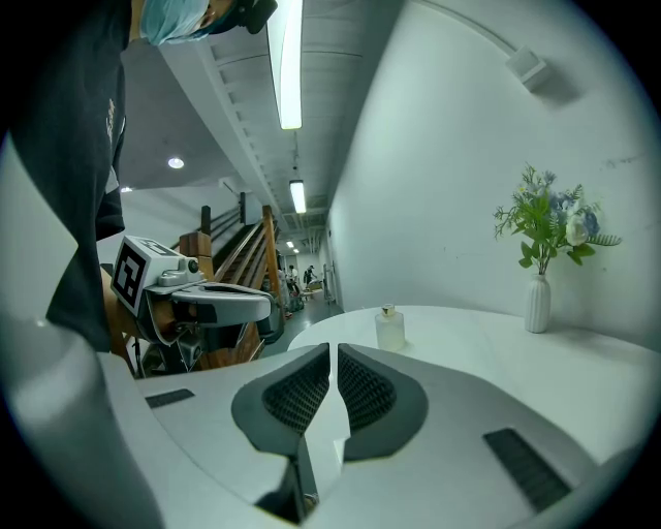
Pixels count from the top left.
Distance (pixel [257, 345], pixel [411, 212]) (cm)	231.1
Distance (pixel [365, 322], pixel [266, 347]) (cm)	218.8
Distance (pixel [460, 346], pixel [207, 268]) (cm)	136.3
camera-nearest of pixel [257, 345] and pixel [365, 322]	pixel [365, 322]
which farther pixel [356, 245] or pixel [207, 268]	pixel [356, 245]
